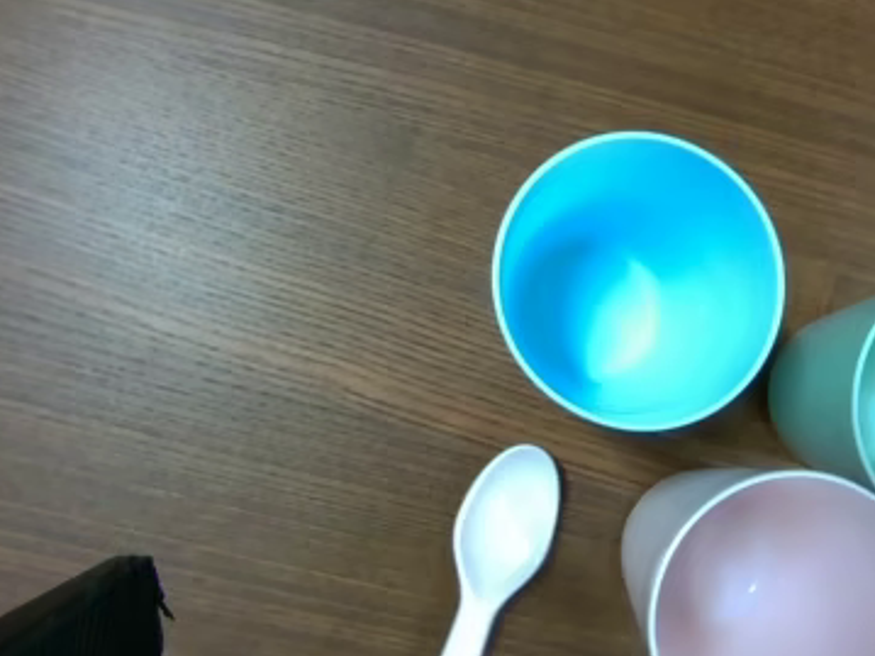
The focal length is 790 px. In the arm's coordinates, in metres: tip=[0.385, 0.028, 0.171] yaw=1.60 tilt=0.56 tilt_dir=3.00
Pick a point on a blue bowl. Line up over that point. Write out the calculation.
Blue bowl: at (637, 252)
Where the gripper would land: (487, 465)
Error right in the image ~ 0.051 m
Error up in the image ~ 0.075 m
Image right, in the arm's axes = (cos(yaw), sin(yaw)) = (cos(1.60), sin(1.60)) = (-0.029, 1.000)
Image up, in the arm's axes = (-sin(yaw), cos(yaw)) = (-1.000, -0.029)
Move = error right * image right + error up * image up = 0.051 * (-0.029, 1.000) + 0.075 * (-1.000, -0.029) = (-0.076, 0.049) m
New position = tip + move = (0.385, 0.028) + (-0.076, 0.049) = (0.309, 0.077) m
Distance to move = sqrt((-0.076)**2 + 0.049**2) = 0.090 m
Already lined up (within 0.02 m)? 0.090 >= 0.02, so no
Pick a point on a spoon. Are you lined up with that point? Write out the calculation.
Spoon: at (508, 513)
Where the gripper would land: (487, 465)
Error right in the image ~ 0.007 m
Error up in the image ~ -0.015 m
Image right, in the arm's axes = (cos(yaw), sin(yaw)) = (cos(1.60), sin(1.60)) = (-0.029, 1.000)
Image up, in the arm's axes = (-sin(yaw), cos(yaw)) = (-1.000, -0.029)
Move = error right * image right + error up * image up = 0.007 * (-0.029, 1.000) + (-0.015) * (-1.000, -0.029) = (0.015, 0.007) m
New position = tip + move = (0.385, 0.028) + (0.015, 0.007) = (0.400, 0.035) m
Distance to move = sqrt(0.015**2 + 0.007**2) = 0.017 m
Lined up (within 0.02 m)? 0.017 < 0.02, so yes
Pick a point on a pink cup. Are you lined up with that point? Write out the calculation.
Pink cup: at (725, 606)
Where the gripper would land: (487, 465)
Error right in the image ~ 0.079 m
Error up in the image ~ -0.045 m
Image right, in the arm's axes = (cos(yaw), sin(yaw)) = (cos(1.60), sin(1.60)) = (-0.029, 1.000)
Image up, in the arm's axes = (-sin(yaw), cos(yaw)) = (-1.000, -0.029)
Move = error right * image right + error up * image up = 0.079 * (-0.029, 1.000) + (-0.045) * (-1.000, -0.029) = (0.043, 0.080) m
New position = tip + move = (0.385, 0.028) + (0.043, 0.080) = (0.428, 0.108) m
Distance to move = sqrt(0.043**2 + 0.080**2) = 0.091 m
Lined up (within 0.02 m)? 0.091 >= 0.02, so no
